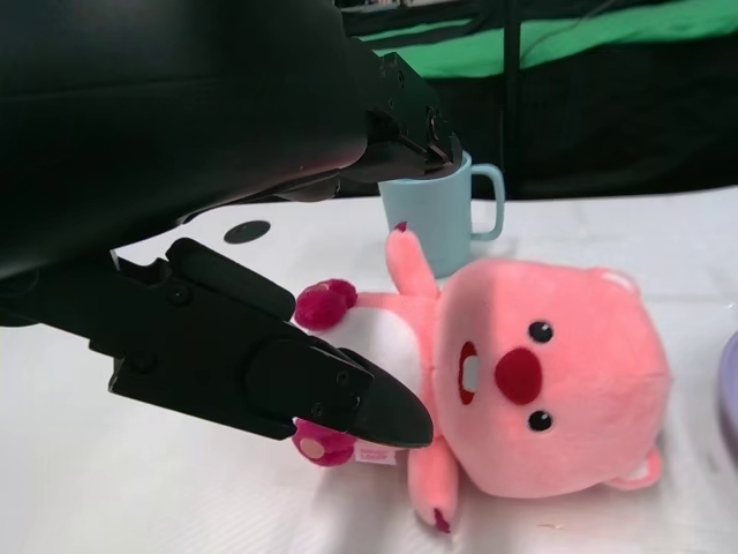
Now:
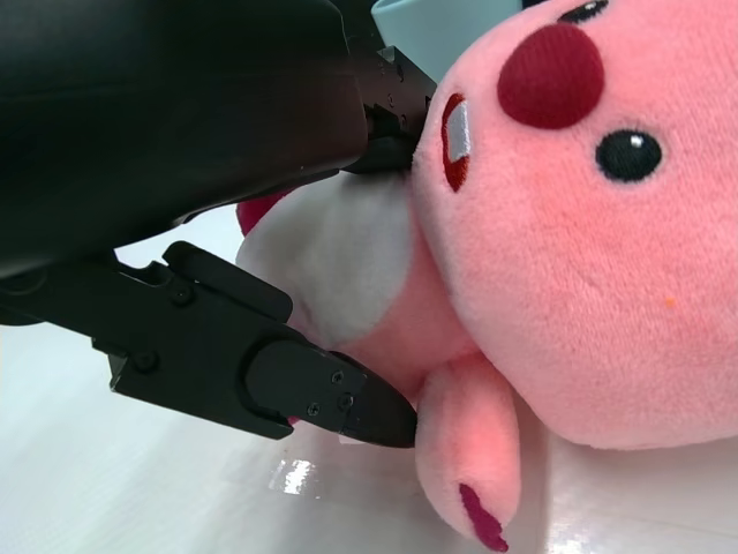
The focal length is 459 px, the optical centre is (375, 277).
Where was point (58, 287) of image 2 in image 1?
on the gripper
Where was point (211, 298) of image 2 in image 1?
on the gripper
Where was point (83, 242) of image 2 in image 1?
on the gripper
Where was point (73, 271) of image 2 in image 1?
on the gripper
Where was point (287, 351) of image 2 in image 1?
on the gripper
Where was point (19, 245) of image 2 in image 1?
on the gripper
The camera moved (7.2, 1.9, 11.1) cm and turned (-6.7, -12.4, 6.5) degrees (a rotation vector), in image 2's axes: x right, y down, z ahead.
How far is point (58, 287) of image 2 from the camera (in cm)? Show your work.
Match in image 1: it moves with the camera, so can't triangulate
Estimated depth ≈ 6.8 cm
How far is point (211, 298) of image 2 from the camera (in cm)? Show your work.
Match in image 1: it moves with the camera, so can't triangulate
Estimated depth ≈ 8.3 cm
